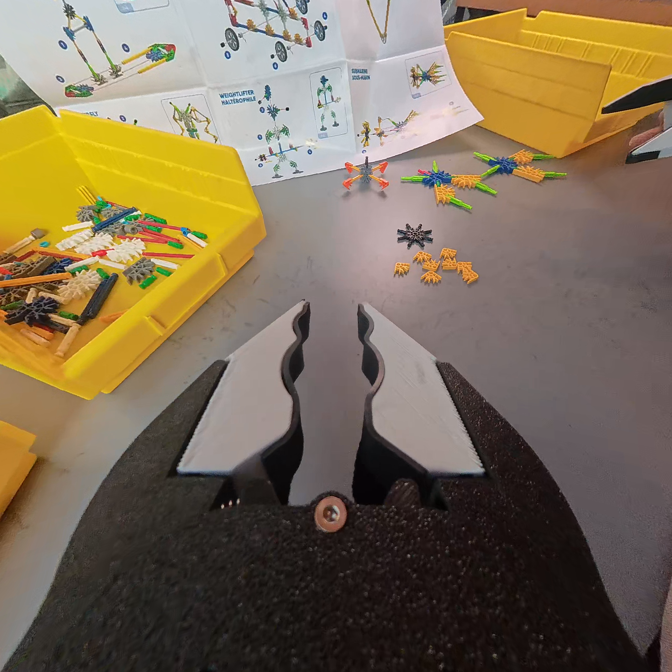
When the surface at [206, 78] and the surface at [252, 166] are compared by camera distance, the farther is the surface at [252, 166].
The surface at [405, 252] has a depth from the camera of 0.31 m.
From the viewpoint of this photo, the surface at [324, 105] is 0.40 m away.
